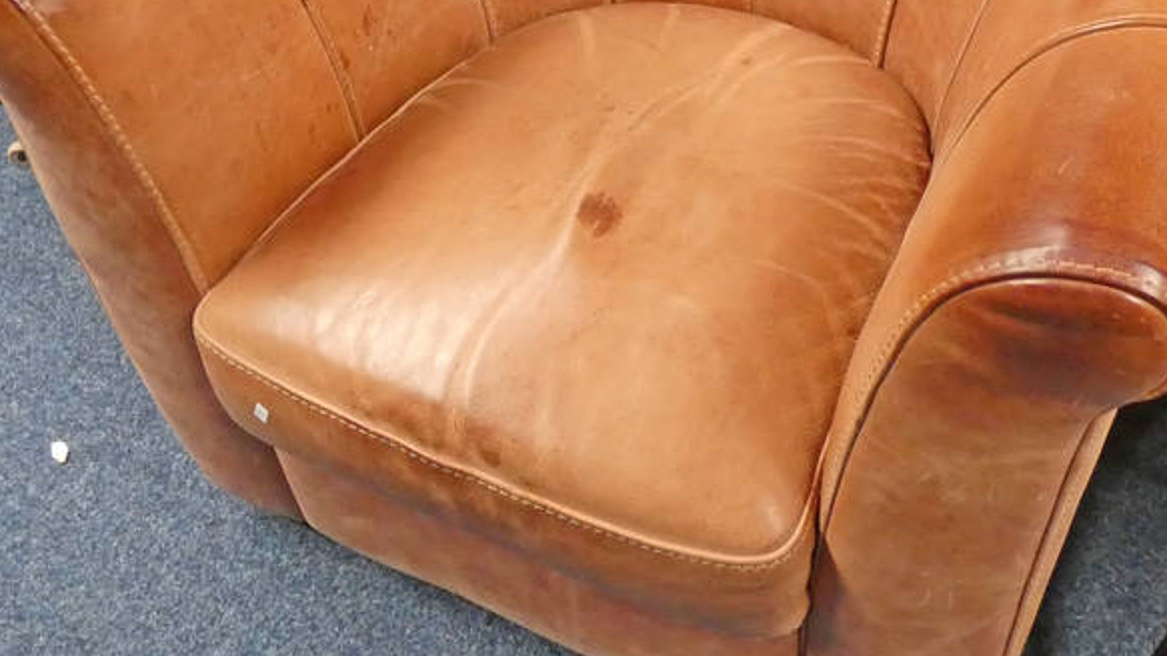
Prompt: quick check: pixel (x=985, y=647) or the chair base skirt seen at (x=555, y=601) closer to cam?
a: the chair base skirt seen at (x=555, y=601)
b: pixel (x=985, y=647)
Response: b

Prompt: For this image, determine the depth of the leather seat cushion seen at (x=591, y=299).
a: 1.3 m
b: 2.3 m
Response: a

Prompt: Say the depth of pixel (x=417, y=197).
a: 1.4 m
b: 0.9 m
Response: a

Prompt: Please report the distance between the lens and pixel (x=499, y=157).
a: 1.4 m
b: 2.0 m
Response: a

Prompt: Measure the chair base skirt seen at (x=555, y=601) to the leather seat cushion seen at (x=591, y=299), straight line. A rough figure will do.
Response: 0.3 m

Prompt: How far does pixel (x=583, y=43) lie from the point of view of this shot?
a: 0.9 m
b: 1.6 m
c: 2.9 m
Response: b

